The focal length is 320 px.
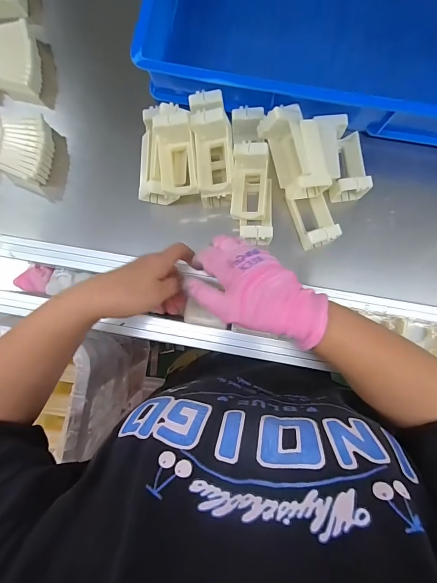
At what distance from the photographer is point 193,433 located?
246mm

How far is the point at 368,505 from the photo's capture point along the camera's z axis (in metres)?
0.20

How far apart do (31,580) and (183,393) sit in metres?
0.15

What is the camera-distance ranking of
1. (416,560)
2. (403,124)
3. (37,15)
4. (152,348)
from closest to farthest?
(416,560) < (403,124) < (37,15) < (152,348)

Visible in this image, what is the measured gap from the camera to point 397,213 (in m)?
0.55

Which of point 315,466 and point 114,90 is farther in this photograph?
point 114,90

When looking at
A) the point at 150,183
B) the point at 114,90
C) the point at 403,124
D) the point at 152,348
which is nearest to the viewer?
the point at 150,183

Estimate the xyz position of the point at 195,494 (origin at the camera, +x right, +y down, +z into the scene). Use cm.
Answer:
(-1.5, 13.5, 21.2)

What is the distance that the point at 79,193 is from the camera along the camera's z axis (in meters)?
1.75

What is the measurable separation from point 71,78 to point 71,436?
1.80m

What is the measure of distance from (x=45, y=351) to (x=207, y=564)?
0.702ft

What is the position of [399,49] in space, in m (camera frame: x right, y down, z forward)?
(0.318, -0.426, 0.561)

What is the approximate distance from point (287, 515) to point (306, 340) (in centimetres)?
13.0

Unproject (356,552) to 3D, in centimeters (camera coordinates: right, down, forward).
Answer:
(7.7, 14.5, 17.7)

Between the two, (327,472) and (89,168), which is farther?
(89,168)

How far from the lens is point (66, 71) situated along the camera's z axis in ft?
5.08

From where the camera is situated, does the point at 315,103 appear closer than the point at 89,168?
Yes

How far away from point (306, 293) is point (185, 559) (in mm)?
209

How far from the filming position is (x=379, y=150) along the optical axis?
53.0cm

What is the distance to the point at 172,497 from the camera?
0.678 feet

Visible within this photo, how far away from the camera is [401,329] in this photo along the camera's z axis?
0.38 meters

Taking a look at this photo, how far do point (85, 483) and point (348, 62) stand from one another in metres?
0.73

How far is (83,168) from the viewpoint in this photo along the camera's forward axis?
1.76m
